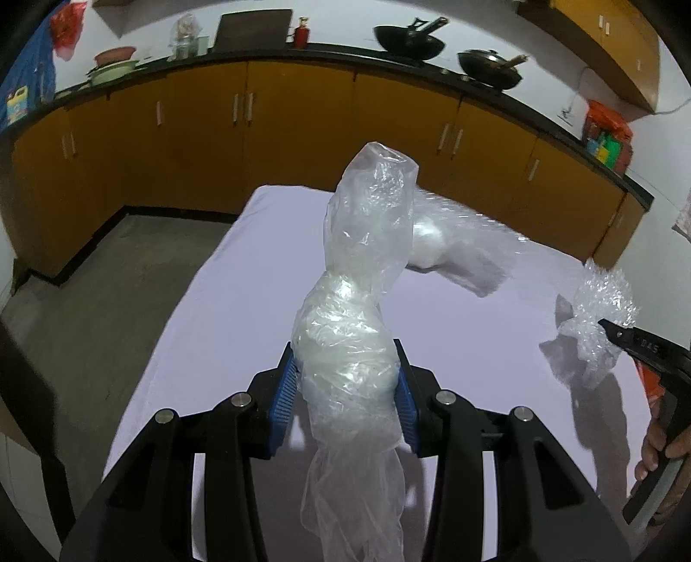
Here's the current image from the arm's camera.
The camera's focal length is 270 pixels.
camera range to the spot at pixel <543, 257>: 35.5 cm
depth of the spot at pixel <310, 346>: 10.0 cm
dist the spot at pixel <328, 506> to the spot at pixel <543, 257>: 45.6 cm
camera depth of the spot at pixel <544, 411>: 16.3 cm
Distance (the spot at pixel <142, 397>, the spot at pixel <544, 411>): 31.5 cm
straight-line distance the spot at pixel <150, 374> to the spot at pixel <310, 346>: 13.4 cm
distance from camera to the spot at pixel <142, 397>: 12.7 cm
